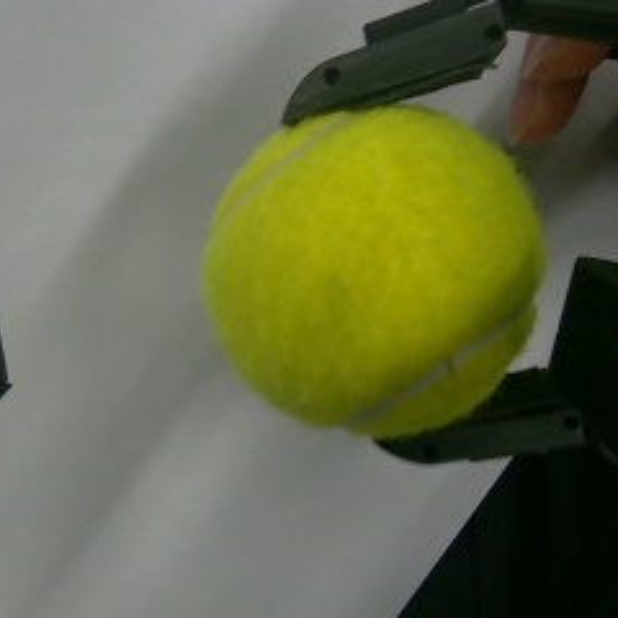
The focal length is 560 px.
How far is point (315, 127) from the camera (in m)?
0.107
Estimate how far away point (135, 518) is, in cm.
18.3
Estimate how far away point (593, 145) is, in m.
0.189
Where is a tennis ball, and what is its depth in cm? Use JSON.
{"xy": [374, 251], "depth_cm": 9.7}
